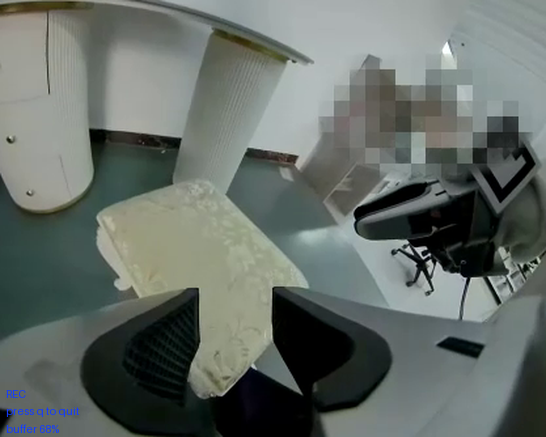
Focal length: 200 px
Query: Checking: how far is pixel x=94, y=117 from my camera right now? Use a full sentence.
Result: From the viewpoint of this photo, pixel x=94, y=117 is 661 mm away.
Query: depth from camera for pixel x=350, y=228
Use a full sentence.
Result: Measured from the camera, pixel x=350, y=228 is 1913 mm away.
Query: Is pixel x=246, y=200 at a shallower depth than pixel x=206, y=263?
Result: no
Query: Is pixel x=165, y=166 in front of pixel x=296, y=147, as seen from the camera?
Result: yes
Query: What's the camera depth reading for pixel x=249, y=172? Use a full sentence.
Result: In camera coordinates, pixel x=249, y=172 has a depth of 1251 mm.
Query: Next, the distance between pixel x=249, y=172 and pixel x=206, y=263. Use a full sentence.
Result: Going straight from pixel x=249, y=172 to pixel x=206, y=263 covers 1026 mm.
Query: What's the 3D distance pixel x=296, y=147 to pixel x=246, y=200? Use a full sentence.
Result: As the crow flies, pixel x=296, y=147 to pixel x=246, y=200 is 714 mm.
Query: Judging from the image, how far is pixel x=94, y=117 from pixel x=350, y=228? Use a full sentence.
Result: The direct distance between pixel x=94, y=117 and pixel x=350, y=228 works out to 2132 mm.
